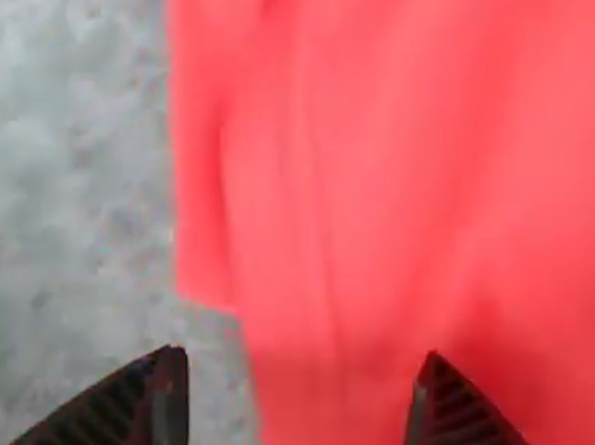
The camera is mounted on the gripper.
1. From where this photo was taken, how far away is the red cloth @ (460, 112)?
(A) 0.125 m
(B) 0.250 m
(A)
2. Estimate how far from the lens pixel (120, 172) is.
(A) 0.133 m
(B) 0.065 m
(A)
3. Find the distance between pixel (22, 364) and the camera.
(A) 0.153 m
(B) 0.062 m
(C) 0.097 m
(A)
